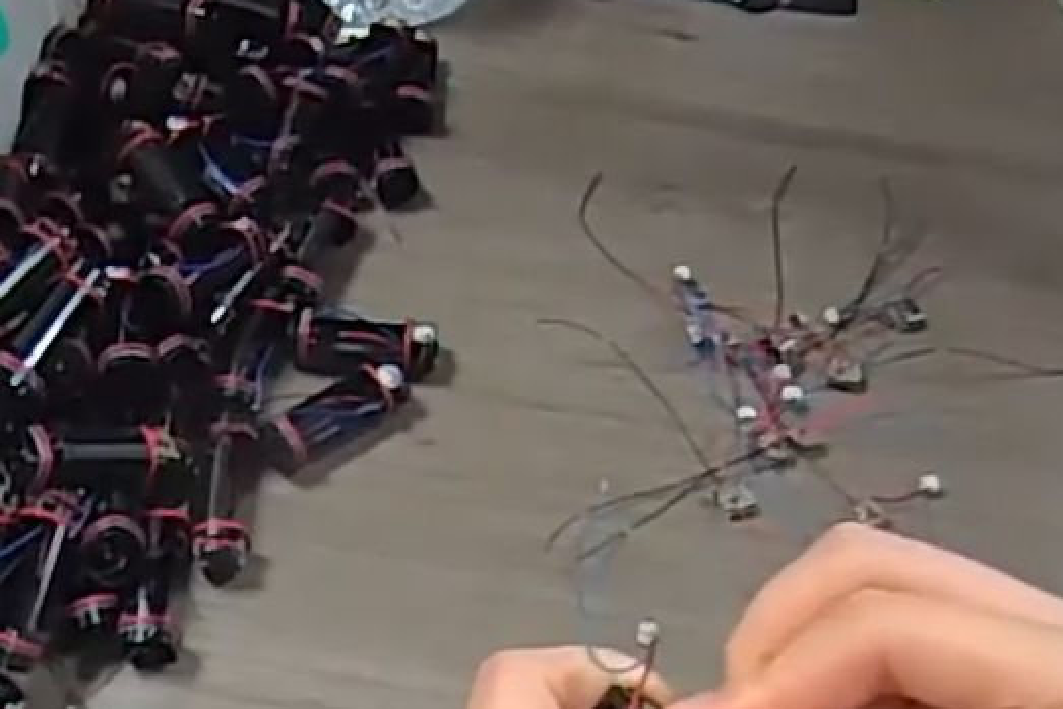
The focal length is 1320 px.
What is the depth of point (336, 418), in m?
0.407
